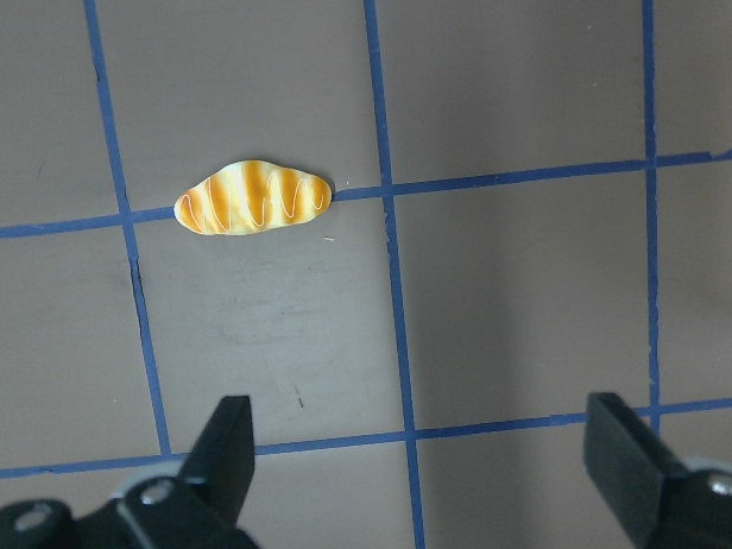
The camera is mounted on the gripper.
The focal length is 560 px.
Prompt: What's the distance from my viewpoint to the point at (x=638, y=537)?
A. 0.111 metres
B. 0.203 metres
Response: A

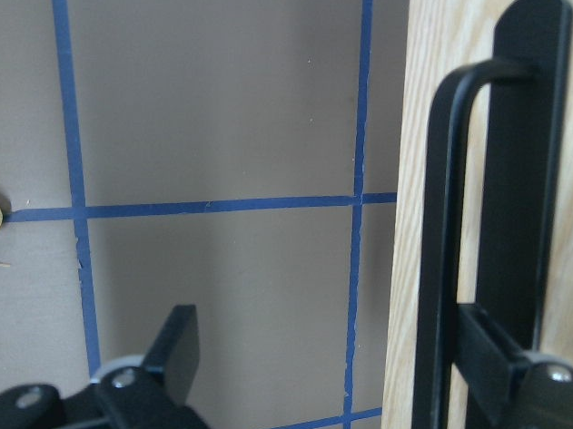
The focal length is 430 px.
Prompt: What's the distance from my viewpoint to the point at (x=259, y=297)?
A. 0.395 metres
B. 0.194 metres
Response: A

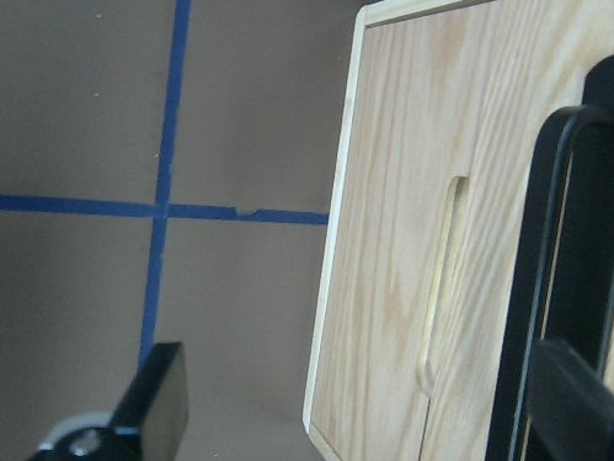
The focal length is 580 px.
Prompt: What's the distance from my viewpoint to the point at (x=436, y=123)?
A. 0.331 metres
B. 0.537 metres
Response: A

